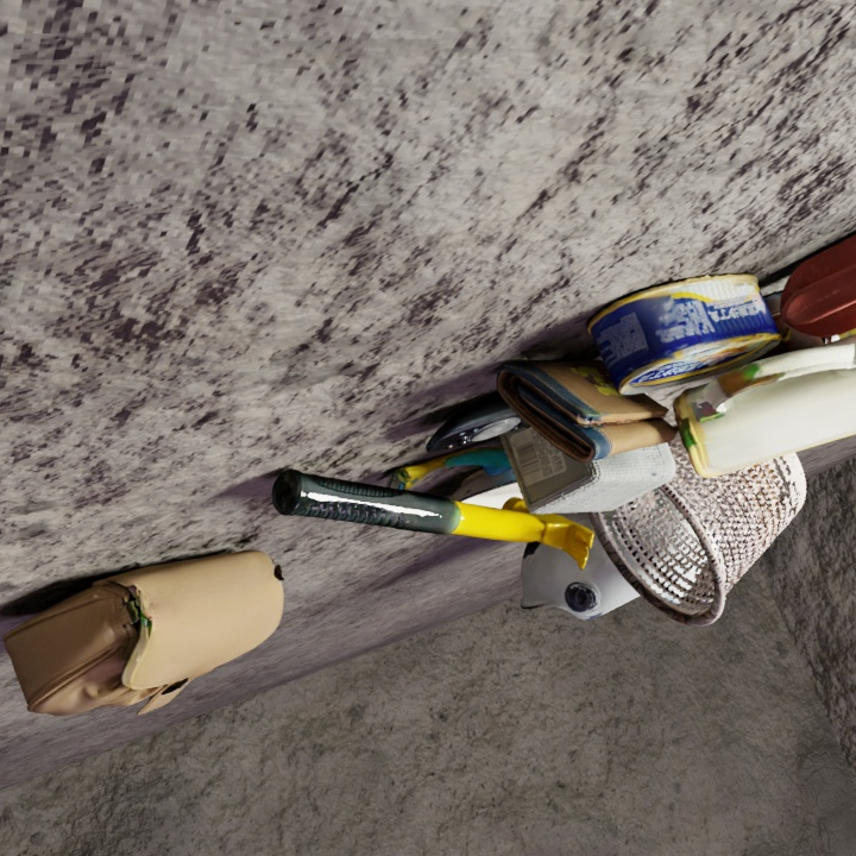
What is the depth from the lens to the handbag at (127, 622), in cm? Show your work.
Edges: (20, 686), (283, 586)
Actual size across the line of sight ≈ 22.3 cm
Size in pixels = sqrt((283 - 20)^2 + (686 - 586)^2) = 281 px
Focal length ≈ 1090 px
Depth = focal length * actual size / size in pixels = 1090 * 22.3 / 281 = 86.5 cm
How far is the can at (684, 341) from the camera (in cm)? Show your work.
Edges: (600, 358), (766, 303)
Actual size across the line of sight ≈ 11.6 cm
Size in pixels = sqrt((766 - 600)^2 + (358 - 303)^2) = 175 px
Depth = focal length * actual size / size in pixels = 1090 * 11.6 / 175 = 72.3 cm
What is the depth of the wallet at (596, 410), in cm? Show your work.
Edges: (504, 363), (647, 446)
Actual size across the line of sight ≈ 11.2 cm
Size in pixels = sqrt((647 - 504)^2 + (446 - 363)^2) = 165 px
Depth = focal length * actual size / size in pixels = 1090 * 11.2 / 165 = 74.0 cm
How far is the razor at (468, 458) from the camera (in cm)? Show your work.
Edges: (385, 478), (508, 459)
Actual size across the line of sight ≈ 10.3 cm
Size in pixels = sqrt((508 - 385)^2 + (478 - 459)^2) = 124 px
Depth = focal length * actual size / size in pixels = 1090 * 10.3 / 124 = 90.5 cm
